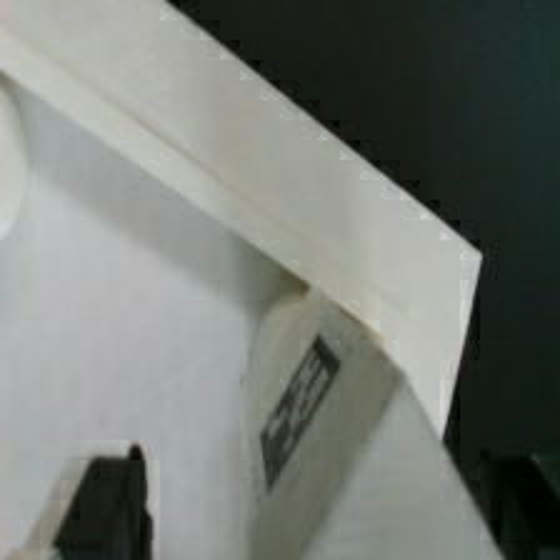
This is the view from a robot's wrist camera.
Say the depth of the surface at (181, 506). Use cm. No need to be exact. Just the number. 15
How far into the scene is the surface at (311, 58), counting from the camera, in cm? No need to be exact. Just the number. 15
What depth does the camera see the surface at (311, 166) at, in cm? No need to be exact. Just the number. 12
